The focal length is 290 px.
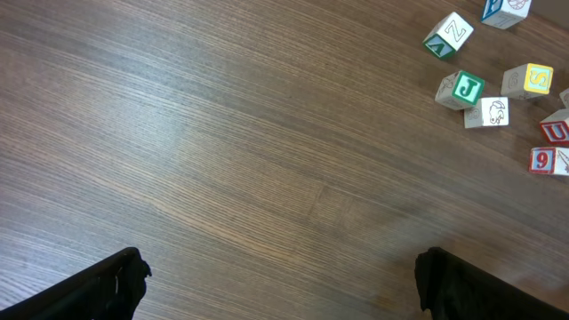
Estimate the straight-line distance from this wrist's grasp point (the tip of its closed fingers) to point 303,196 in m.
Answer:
0.229

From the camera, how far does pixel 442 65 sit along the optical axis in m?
0.336

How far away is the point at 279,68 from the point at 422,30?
174 millimetres

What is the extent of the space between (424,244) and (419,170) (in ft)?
0.283

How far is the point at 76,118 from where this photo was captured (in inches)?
11.96

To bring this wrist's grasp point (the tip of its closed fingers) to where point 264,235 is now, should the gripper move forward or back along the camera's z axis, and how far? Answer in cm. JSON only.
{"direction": "forward", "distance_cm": 22.5}

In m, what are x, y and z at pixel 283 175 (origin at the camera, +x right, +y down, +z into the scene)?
(-0.002, 0.016, 0.322)

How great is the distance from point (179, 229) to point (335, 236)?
0.568 feet

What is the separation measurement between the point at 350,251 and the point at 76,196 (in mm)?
304

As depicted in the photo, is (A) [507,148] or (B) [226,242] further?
(A) [507,148]

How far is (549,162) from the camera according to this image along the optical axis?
0.320m

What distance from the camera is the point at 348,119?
0.327 metres

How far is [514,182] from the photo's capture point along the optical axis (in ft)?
1.126

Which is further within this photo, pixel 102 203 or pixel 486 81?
pixel 486 81

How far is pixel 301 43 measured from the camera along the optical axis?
323 mm

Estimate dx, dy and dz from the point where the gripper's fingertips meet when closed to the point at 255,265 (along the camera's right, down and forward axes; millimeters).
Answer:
(-32, 82, 224)

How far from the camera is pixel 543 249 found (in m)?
0.346

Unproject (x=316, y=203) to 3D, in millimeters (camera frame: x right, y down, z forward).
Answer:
(35, 48, 324)

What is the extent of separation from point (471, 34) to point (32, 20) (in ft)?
1.602

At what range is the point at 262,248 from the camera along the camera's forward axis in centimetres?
32.0

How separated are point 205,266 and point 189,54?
232 mm

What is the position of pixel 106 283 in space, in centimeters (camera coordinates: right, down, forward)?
(-4.8, 3.3, 7.6)

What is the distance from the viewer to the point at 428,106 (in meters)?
0.335

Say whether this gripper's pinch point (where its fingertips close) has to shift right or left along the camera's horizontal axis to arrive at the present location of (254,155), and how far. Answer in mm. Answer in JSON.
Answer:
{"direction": "left", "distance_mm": 33}
